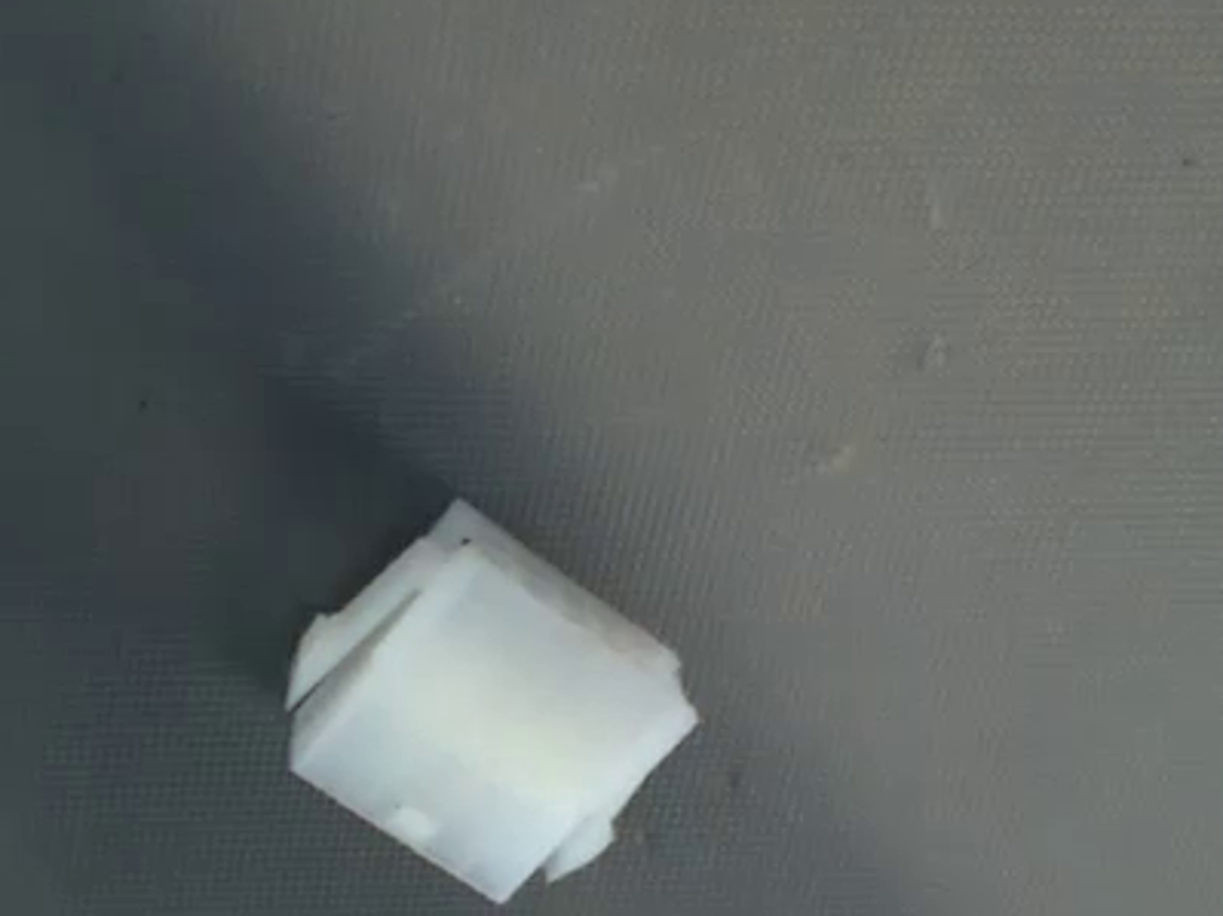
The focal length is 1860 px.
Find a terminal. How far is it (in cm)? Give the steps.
Pixel: (495, 703)
Edge pixels: (340, 609), (621, 811)
Size in pixels = √((621 − 340)² + (811 − 609)²) = 346 px
Actual size ≈ 2.8 cm
Distance from the camera = focal length × actual size / size in pixels = 1860 × 2.8 / 346 = 15.1 cm
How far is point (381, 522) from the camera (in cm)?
15.0
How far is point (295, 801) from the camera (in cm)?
15.9
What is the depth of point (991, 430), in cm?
15.2
